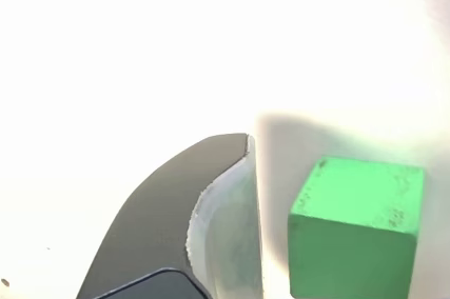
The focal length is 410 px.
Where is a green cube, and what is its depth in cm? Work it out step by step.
Location: (353, 223)
Edge pixels: (287, 223), (416, 240)
Apparent size = √((416 - 287)² + (240 - 223)²) = 130 px
Physical size ≈ 4.0 cm
Depth = focal length · physical size / apparent size = 410 · 4.0 / 130 = 12.6 cm
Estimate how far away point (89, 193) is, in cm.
23.4
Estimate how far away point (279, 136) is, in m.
0.168
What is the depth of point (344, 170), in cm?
15.4
